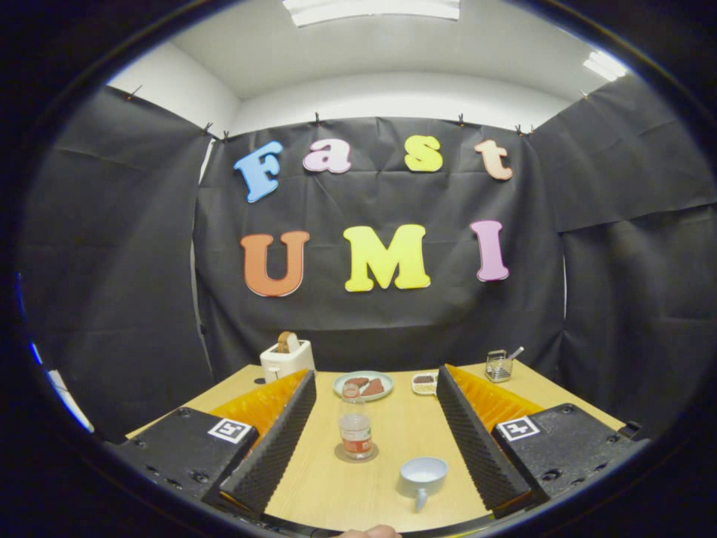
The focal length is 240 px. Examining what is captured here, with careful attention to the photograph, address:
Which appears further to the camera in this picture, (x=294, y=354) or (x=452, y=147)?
(x=452, y=147)

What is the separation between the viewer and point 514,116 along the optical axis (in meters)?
1.083

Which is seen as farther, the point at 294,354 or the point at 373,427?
the point at 294,354

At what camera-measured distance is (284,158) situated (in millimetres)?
1085

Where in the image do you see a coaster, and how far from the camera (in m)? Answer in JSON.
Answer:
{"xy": [342, 453], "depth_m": 0.357}

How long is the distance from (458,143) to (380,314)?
1.065 metres

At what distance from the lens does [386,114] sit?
1133mm

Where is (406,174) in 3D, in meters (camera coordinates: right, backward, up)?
(0.215, -1.039, 0.503)

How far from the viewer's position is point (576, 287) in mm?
813

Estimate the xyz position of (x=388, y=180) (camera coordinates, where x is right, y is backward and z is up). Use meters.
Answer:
(0.128, -1.037, 0.461)

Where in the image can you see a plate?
[363,385]

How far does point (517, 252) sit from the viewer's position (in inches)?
37.86

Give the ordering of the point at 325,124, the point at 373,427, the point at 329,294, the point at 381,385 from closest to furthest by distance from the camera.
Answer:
1. the point at 373,427
2. the point at 381,385
3. the point at 329,294
4. the point at 325,124

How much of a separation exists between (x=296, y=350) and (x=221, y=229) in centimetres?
74.7

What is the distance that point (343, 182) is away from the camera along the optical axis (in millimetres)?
1042

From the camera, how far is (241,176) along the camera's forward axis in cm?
109.1

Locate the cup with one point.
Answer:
[423,476]

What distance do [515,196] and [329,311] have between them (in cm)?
107.3

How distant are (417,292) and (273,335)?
0.639 m

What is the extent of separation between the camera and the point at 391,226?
3.313ft
